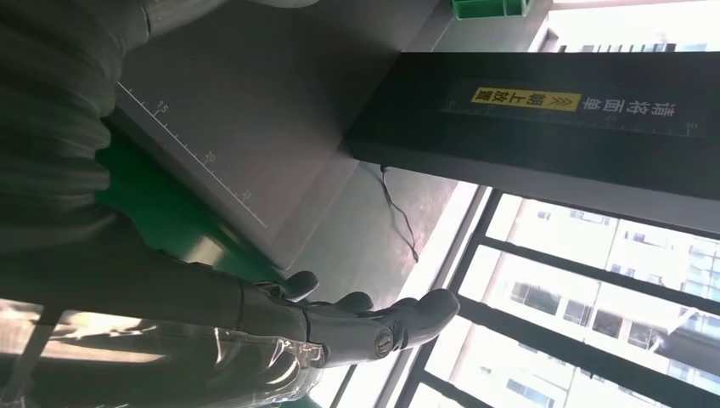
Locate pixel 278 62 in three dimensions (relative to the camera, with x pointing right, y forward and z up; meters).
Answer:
(-0.062, 0.283, 0.114)

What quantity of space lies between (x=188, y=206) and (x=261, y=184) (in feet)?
0.189

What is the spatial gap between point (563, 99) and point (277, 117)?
0.237m

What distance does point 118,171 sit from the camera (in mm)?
234

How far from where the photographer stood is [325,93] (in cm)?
33.2

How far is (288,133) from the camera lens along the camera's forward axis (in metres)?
0.309

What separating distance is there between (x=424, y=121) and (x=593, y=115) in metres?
0.136

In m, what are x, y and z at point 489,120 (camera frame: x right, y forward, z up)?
(0.113, 0.316, 0.077)

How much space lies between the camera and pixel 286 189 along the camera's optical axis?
324 mm

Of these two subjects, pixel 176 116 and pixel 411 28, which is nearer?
pixel 176 116

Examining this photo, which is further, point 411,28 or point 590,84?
point 411,28

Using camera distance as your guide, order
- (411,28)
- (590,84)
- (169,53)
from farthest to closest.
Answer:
(411,28) → (590,84) → (169,53)

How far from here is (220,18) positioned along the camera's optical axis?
9.33 inches

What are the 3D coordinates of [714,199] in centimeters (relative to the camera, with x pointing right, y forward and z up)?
(22.2, 22.7, 0.6)

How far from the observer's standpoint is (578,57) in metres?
0.321

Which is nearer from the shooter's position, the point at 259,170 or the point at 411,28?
the point at 259,170

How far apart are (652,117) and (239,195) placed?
316 millimetres

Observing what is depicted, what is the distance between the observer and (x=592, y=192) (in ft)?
0.876

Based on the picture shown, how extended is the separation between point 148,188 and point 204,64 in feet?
0.305

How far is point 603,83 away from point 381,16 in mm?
213

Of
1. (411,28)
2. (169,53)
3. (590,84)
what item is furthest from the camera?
(411,28)

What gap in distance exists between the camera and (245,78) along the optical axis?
263 mm

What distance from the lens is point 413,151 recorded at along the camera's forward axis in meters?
0.330
